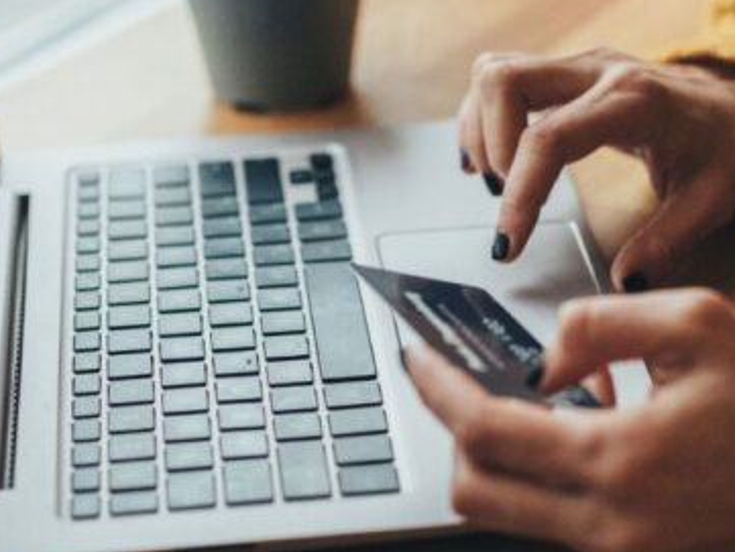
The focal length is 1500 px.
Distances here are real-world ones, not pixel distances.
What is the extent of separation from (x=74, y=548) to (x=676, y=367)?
0.24 metres

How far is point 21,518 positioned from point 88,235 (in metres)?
0.22

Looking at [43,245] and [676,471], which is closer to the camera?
[676,471]

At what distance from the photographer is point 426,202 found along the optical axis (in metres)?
0.80

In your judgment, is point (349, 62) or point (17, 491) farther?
point (349, 62)

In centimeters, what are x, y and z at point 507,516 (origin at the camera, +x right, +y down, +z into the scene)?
(5, 9, 56)

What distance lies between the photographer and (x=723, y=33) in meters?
0.87

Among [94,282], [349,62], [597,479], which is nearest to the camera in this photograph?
[597,479]

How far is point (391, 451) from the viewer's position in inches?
24.1

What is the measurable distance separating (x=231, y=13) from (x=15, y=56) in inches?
9.6

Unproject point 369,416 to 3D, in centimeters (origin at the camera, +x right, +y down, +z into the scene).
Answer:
(0, 6, 63)

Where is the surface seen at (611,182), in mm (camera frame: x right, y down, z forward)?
(137, -52, 835)

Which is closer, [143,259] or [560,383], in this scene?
[560,383]

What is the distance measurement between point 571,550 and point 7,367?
0.26m

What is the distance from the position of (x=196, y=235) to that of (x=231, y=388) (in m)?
0.14

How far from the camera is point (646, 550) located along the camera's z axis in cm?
54

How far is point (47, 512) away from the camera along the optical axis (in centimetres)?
59

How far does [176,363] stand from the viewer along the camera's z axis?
0.67 meters

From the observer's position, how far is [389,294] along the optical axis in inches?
26.5

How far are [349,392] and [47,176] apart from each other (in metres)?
0.27

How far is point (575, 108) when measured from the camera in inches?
29.8

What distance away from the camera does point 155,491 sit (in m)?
0.60

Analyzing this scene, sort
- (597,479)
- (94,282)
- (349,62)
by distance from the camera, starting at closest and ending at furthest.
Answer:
1. (597,479)
2. (94,282)
3. (349,62)
